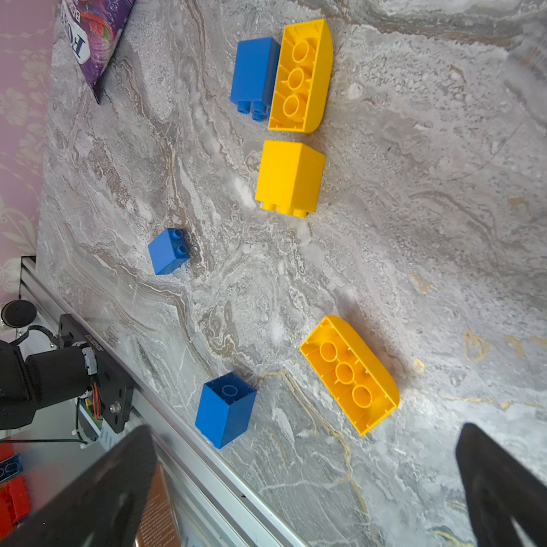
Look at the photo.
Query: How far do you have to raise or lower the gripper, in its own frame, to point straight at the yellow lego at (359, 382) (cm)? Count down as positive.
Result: 5.6
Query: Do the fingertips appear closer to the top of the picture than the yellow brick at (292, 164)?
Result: no
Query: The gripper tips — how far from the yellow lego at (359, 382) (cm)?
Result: 10.3
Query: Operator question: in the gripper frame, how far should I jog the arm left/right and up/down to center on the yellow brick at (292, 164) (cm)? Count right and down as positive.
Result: (-0.7, -5.5)
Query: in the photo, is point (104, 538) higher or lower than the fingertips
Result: lower
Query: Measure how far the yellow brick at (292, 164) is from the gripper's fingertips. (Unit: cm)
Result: 15.4
